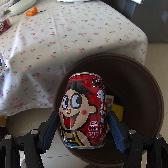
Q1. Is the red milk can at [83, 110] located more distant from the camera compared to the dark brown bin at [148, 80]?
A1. No

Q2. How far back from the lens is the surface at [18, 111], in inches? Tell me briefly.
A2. Along the camera's viewing axis, the surface at [18, 111] is 11.3 in out.

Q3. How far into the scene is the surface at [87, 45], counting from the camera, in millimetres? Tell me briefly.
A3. The z-distance from the camera to the surface at [87, 45] is 176 mm.

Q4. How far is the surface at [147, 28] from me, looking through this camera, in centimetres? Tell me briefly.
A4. The estimated depth of the surface at [147, 28] from the camera is 39.8 cm.

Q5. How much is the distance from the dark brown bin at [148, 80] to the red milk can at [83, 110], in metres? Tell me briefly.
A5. The dark brown bin at [148, 80] and the red milk can at [83, 110] are 0.189 m apart.

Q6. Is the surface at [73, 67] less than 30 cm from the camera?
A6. Yes

